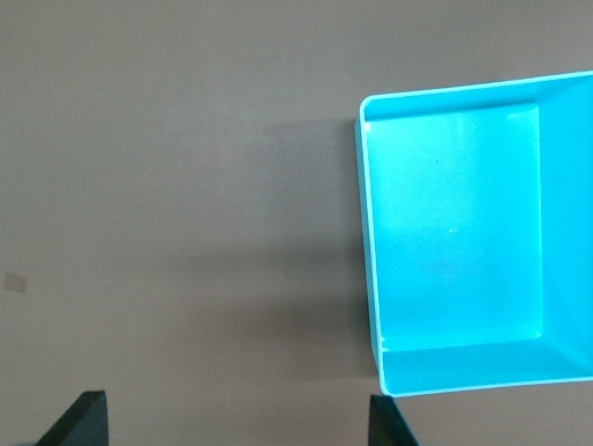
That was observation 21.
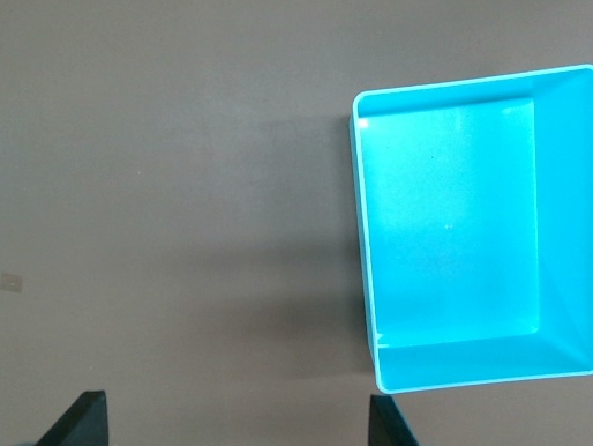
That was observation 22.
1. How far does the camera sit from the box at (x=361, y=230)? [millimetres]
about 489 millimeters
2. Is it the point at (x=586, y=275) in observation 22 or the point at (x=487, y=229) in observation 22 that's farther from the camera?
the point at (x=487, y=229) in observation 22
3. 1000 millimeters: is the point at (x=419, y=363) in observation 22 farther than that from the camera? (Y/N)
N
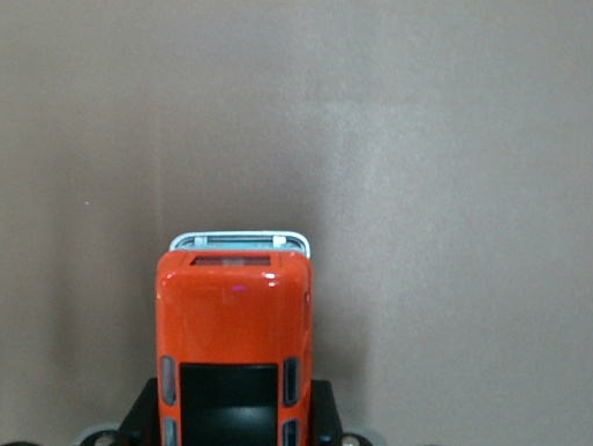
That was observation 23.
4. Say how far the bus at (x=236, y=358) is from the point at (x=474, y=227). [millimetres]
about 106 millimeters
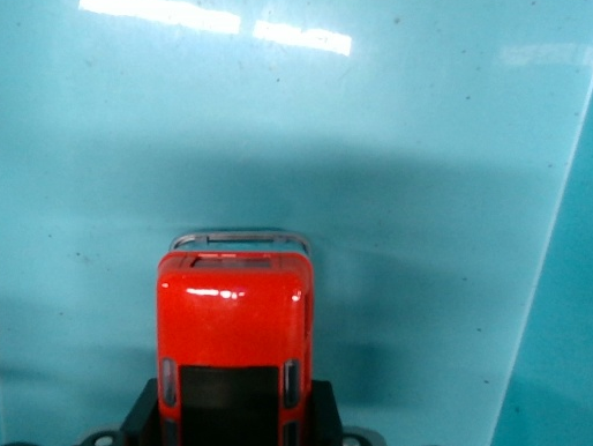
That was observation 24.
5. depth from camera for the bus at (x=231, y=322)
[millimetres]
about 118 millimeters
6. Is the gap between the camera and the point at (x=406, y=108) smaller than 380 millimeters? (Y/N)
Y
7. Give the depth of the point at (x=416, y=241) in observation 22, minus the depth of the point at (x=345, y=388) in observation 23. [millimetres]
391 millimeters
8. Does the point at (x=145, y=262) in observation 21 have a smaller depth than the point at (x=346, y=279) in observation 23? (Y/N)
N
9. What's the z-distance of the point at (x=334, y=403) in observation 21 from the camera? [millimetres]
about 582 millimeters
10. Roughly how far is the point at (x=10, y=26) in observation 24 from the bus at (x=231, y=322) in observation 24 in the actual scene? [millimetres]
about 126 millimeters
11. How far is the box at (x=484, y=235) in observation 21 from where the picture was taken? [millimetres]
about 568 millimeters
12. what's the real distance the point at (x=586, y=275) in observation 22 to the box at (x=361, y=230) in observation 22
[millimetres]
about 243 millimeters
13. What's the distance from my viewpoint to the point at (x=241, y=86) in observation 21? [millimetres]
about 547 millimeters
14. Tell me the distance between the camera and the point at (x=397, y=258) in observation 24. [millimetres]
about 175 millimeters
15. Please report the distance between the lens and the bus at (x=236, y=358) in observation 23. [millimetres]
about 121 millimeters
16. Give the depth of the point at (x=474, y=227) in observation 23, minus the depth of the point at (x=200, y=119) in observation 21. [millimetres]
-375 millimeters
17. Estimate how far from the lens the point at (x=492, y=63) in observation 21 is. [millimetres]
about 552 millimeters
